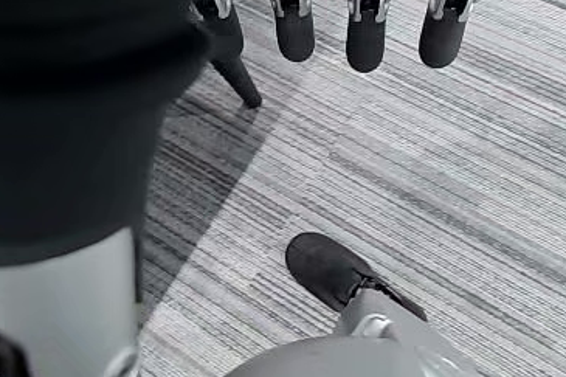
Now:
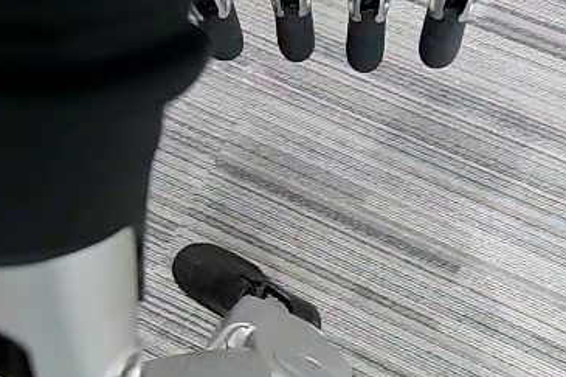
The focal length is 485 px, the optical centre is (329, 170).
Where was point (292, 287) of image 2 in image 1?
[400, 287]
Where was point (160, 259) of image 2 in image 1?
[273, 244]
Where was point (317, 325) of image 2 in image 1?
[424, 327]
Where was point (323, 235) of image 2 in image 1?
[434, 236]
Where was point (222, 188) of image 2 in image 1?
[334, 180]
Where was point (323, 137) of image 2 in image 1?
[438, 136]
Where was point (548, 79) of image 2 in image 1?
out of view
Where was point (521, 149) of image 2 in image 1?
out of view
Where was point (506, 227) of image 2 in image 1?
out of view
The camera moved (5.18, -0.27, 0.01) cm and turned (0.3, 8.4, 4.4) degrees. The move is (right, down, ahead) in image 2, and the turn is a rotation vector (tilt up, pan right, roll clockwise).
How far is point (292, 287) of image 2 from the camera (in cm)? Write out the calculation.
Match in image 1: (400, 287)
Lens distortion: small
With the camera's turn undone = (400, 287) rotated by (-0.3, -8.4, -4.4) degrees = (337, 285)
Disparity in x = 337 - 292 = 45 px
Pixels from centre = 337 - 329 = 8 px
Depth = (focal length * move right - pixels from centre * move ahead) / disparity = (485 * 5.18 - 8 * 0.01) / 45 = (2512.3 - 0.08) / 45 = 2512.22 / 45 = 55.8 cm
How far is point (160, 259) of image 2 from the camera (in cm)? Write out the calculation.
Match in image 1: (273, 244)
Lens distortion: small
With the camera's turn undone = (273, 244) rotated by (-0.3, -8.4, -4.4) degrees = (205, 256)
Disparity in x = 205 - 160 = 45 px
Pixels from centre = 205 - 329 = -124 px
Depth = (focal length * move right - pixels from centre * move ahead) / disparity = (485 * 5.18 - (-124) * 0.01) / 45 = (2512.3 - (-1.24)) / 45 = 2513.54 / 45 = 55.9 cm
